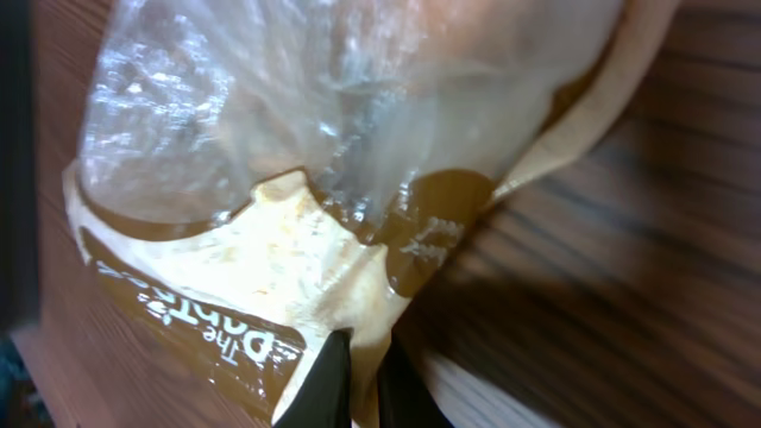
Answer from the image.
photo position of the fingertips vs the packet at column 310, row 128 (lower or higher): Lower.
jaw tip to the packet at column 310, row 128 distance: 5.9cm.
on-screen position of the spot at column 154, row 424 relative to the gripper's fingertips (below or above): Below.
